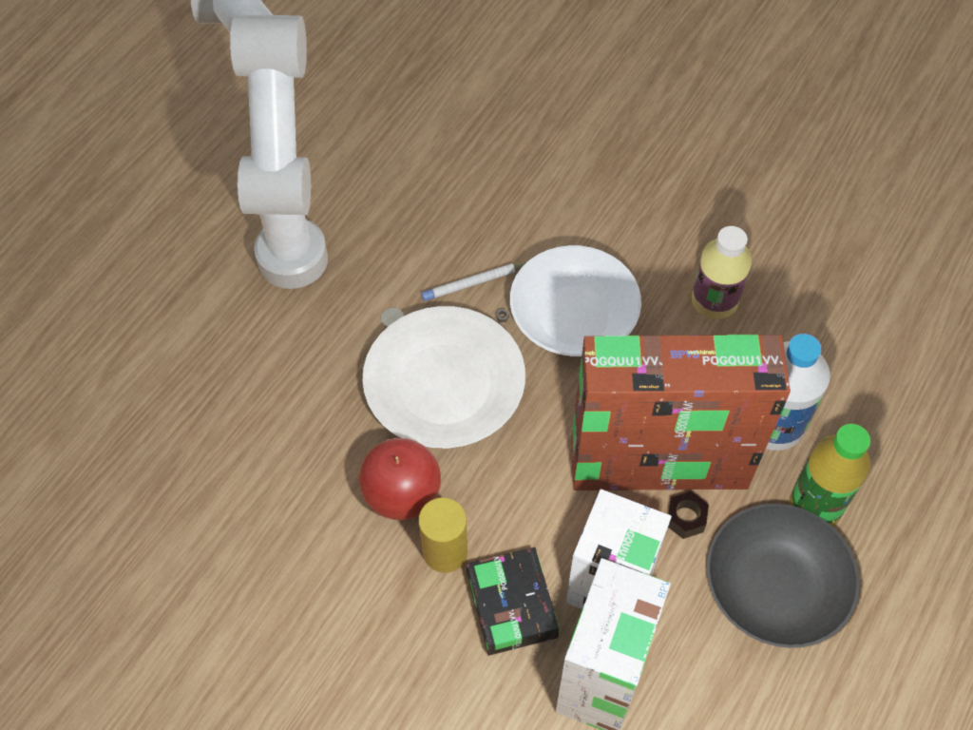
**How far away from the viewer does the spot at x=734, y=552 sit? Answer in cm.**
Maybe 122 cm.

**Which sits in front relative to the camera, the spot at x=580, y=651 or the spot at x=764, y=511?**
The spot at x=580, y=651 is nearer.

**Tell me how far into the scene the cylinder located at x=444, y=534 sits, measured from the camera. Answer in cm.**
Maybe 115 cm.

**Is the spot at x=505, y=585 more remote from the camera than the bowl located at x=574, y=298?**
No

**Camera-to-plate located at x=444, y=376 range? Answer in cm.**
Estimated at 133 cm.

